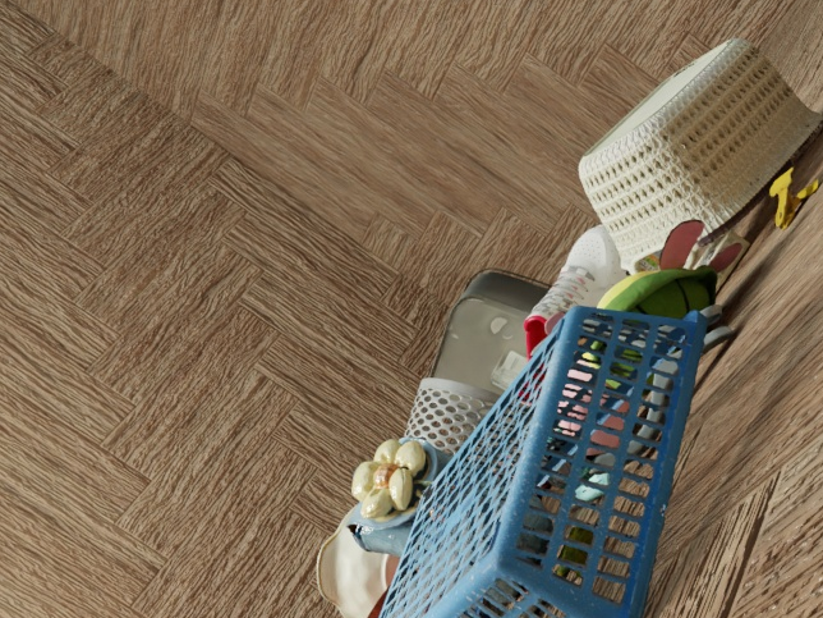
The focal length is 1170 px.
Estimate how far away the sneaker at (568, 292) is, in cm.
128.0
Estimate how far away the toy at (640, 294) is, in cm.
104.6
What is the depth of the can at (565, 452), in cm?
117.4
